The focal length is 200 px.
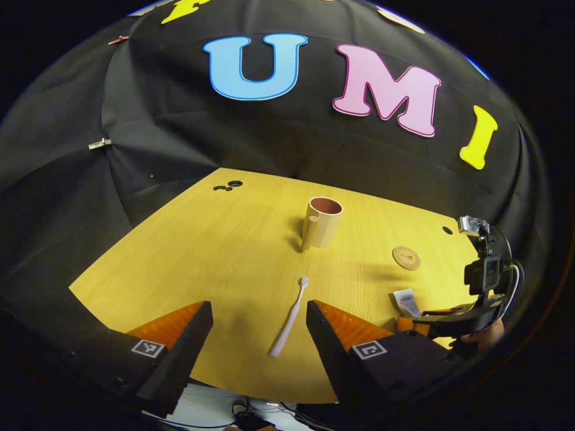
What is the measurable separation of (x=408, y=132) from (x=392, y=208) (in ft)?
1.051

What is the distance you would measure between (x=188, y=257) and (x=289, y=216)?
279 millimetres

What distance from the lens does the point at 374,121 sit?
1.616 feet

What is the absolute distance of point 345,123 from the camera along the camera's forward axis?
521 millimetres

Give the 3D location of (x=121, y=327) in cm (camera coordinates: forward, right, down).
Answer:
(16.4, -25.5, 20.4)

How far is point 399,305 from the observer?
0.288m

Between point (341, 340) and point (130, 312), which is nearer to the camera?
point (341, 340)

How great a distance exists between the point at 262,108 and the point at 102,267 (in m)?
0.662

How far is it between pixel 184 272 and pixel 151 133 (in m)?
0.621

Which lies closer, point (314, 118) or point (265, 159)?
point (314, 118)

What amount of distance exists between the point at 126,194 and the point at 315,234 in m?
0.733

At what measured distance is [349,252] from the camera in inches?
16.49

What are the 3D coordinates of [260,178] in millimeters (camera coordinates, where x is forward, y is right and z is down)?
(696, -97, -156)

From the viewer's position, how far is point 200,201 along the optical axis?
511mm

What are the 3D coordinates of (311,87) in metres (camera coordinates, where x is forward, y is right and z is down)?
(0.452, 0.089, -0.435)

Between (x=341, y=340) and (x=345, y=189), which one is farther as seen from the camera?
(x=345, y=189)

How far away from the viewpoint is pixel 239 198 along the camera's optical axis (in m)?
0.556

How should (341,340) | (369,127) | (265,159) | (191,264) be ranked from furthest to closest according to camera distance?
(265,159)
(369,127)
(191,264)
(341,340)

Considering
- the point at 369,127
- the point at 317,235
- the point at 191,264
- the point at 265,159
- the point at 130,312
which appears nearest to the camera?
the point at 130,312

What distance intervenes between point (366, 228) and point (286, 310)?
0.351 meters

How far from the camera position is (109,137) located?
0.425m

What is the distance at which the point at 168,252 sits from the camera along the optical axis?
1.083 feet

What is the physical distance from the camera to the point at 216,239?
391 mm
